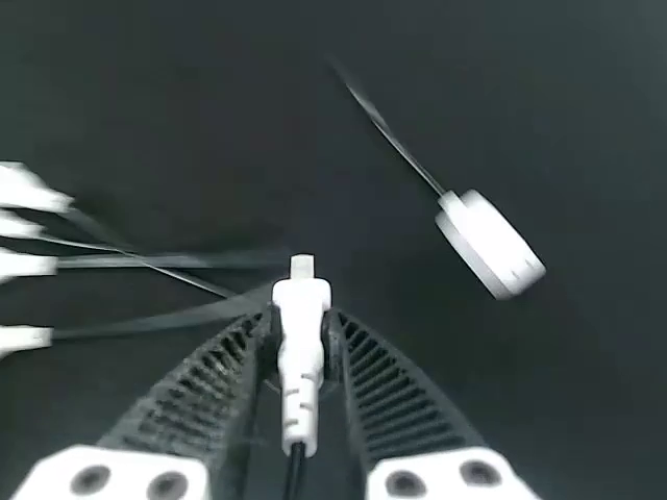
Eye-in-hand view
Depth reading at the white plug at 300,297? about 12.8 centimetres
Range to the point at 649,224? about 32.2 centimetres
Between the point at 170,284 and the white plug at 300,297, what's the distance? about 14.5 centimetres
From where the camera stands, is the point at 386,476 or the point at 233,79 closer? the point at 386,476
How far is it from the point at 386,476 over to the point at 62,38? about 31.1 centimetres
